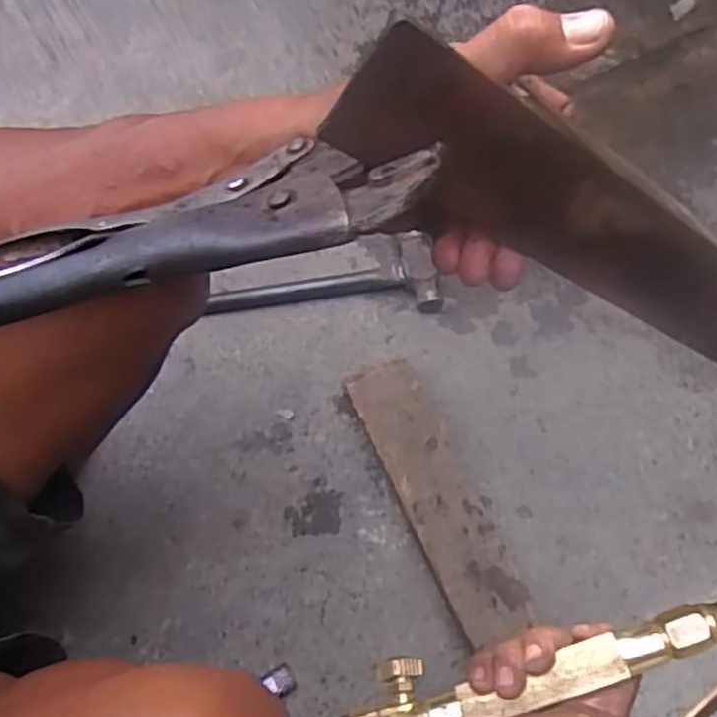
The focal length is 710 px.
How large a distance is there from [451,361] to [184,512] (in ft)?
1.012

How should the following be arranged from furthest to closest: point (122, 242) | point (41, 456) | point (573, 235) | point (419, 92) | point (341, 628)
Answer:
point (341, 628), point (41, 456), point (573, 235), point (122, 242), point (419, 92)

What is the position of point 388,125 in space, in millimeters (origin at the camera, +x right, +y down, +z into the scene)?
(11, -82, 251)

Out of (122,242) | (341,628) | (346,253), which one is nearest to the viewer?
(122,242)

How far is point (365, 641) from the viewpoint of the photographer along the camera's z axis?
62.9cm

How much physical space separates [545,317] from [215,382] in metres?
0.357

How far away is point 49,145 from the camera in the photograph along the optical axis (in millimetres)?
336

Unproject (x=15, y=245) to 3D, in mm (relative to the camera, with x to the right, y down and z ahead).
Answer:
(-151, -50, 317)

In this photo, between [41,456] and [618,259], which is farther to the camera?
[41,456]

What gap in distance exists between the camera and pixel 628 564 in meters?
0.653

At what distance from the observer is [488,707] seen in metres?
0.422

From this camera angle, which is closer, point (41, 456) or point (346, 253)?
point (41, 456)

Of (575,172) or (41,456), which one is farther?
(41,456)

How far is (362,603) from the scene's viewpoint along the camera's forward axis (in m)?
0.643

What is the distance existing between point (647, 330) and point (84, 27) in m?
0.790

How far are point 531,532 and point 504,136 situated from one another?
0.484 m

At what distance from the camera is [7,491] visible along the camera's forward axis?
449 millimetres

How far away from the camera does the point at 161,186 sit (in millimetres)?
325

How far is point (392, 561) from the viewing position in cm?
65.6

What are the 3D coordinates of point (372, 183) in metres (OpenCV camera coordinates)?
(0.005, -0.063, 0.258)

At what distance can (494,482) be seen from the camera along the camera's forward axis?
2.258ft

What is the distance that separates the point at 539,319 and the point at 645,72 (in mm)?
384
